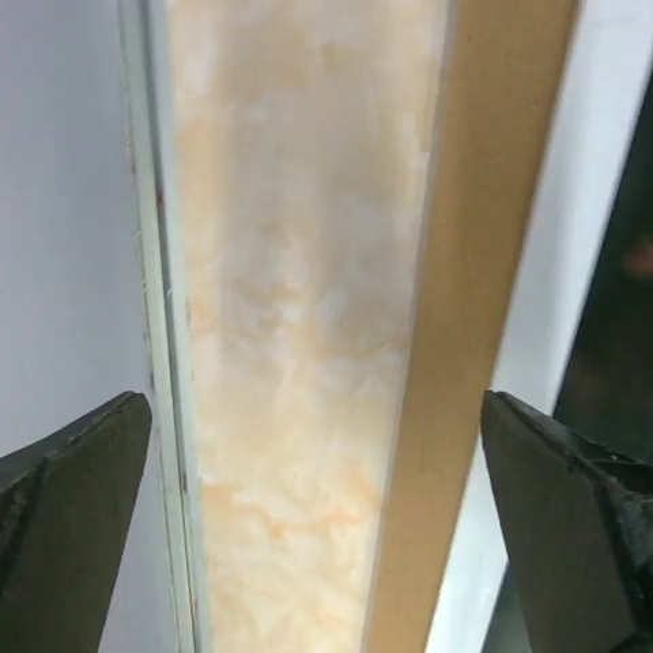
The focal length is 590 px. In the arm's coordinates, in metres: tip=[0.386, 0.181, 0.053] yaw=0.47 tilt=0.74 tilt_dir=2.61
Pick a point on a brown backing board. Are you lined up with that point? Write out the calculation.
Brown backing board: at (506, 46)
Going straight down, the gripper lands at: (367, 362)
Offset right in the image ~ 0.035 m
Offset up in the image ~ 0.085 m
Image right, in the arm's axes = (cos(yaw), sin(yaw)) = (cos(0.47), sin(0.47)) = (0.892, 0.453)
Image up, in the arm's axes = (-sin(yaw), cos(yaw)) = (-0.453, 0.892)
Move = offset right * image right + offset up * image up = 0.035 * (0.892, 0.453) + 0.085 * (-0.453, 0.892) = (-0.007, 0.092) m
New position = tip + move = (0.386, 0.181) + (-0.007, 0.092) = (0.379, 0.273) m
Distance to move = sqrt((-0.007)**2 + 0.092**2) = 0.092 m
Lined up (within 0.02 m)? 0.092 >= 0.02, so no
